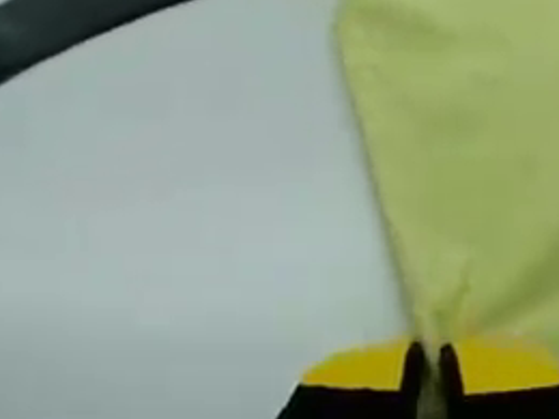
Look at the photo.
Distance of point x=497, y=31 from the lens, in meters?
0.176 m
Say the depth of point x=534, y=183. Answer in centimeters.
14.0 cm
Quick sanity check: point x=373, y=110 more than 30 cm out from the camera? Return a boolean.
false
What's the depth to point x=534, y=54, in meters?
0.168 m
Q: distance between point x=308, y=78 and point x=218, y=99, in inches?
1.5 in
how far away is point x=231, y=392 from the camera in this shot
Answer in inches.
5.2 in
